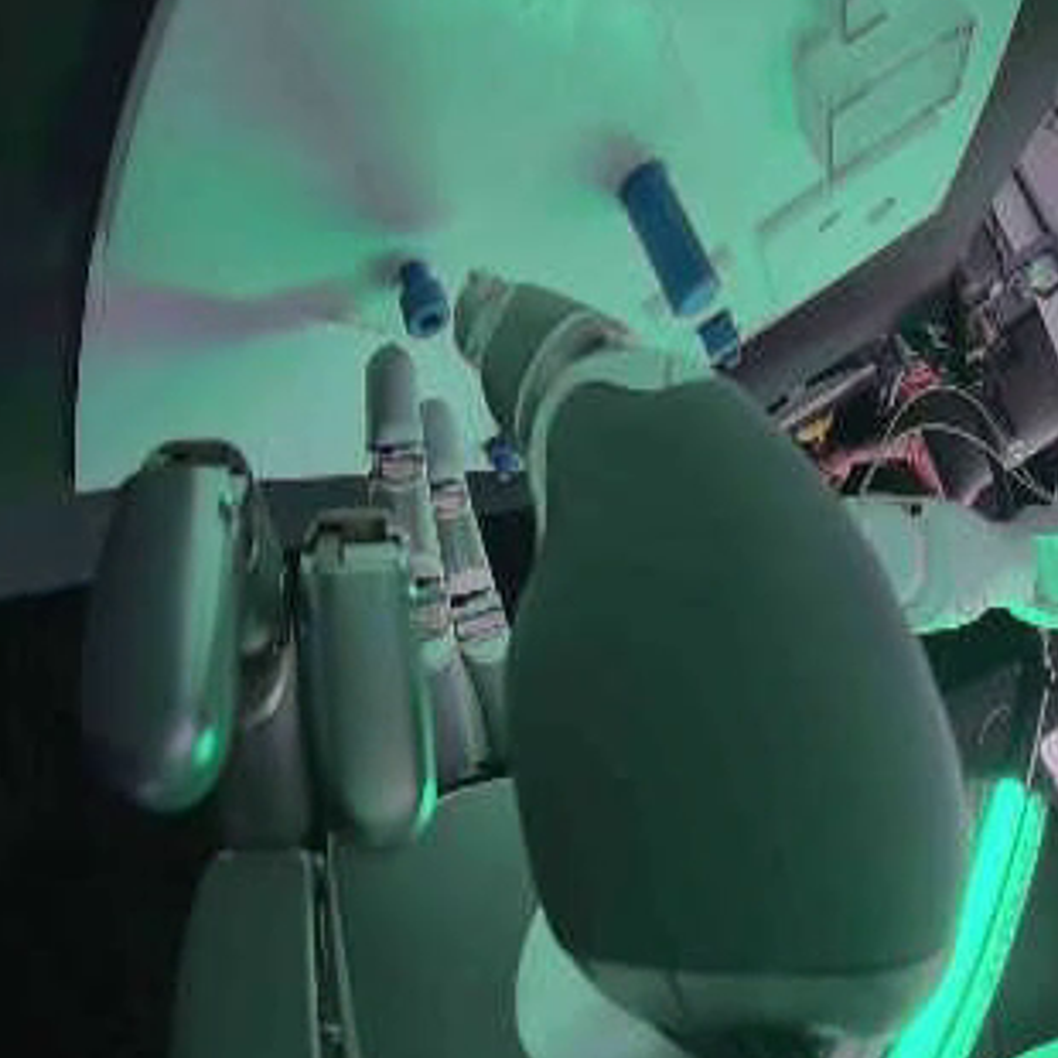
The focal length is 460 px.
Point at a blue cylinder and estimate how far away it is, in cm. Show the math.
Location: (650, 199)
Opposite edges: (638, 170), (701, 309)
Size in pixels = √((701 - 638)² + (309 - 170)²) = 153 px
Actual size ≈ 4.2 cm
Distance = focal length × actual size / size in pixels = 460 × 4.2 / 153 = 12.6 cm
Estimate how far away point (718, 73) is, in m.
0.113
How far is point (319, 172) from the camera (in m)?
0.088
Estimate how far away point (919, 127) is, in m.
0.160
